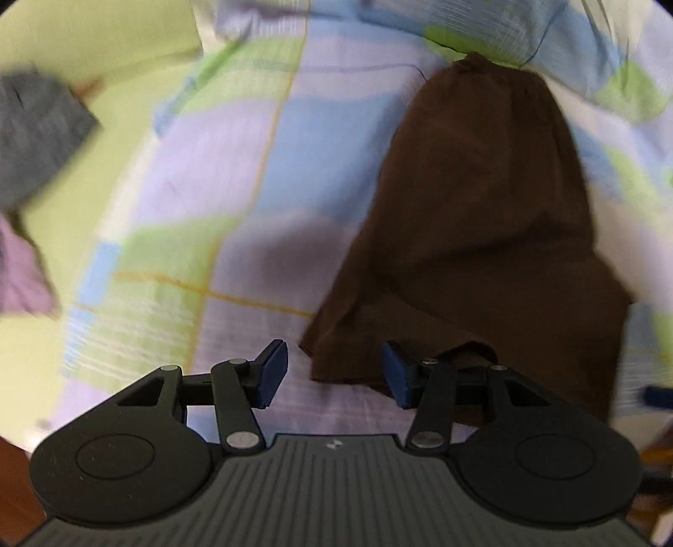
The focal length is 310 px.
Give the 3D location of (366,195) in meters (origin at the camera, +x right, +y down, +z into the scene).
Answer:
(0.021, -0.058, 0.227)

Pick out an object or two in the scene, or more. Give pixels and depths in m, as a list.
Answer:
- checked bedspread [219,177]: 0.224 m

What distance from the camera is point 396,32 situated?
332 millimetres

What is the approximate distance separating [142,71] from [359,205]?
1.239ft

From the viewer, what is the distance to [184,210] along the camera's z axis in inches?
8.13

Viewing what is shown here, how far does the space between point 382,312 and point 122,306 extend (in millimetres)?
168

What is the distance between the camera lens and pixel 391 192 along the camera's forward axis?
21.4 cm

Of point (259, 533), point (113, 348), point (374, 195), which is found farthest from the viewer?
point (374, 195)

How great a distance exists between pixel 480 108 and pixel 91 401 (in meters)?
0.425

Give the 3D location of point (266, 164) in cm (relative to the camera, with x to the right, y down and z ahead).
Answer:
(-5.7, -8.7, 23.3)

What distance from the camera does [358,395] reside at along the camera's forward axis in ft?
0.536

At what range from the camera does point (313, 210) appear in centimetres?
21.6

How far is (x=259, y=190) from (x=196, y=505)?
8.34 inches

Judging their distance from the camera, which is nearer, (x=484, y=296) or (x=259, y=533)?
(x=259, y=533)

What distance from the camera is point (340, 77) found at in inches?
11.14

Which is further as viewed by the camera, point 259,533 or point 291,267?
point 291,267

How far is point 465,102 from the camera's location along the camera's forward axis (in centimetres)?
27.4

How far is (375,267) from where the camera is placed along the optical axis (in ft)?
0.620
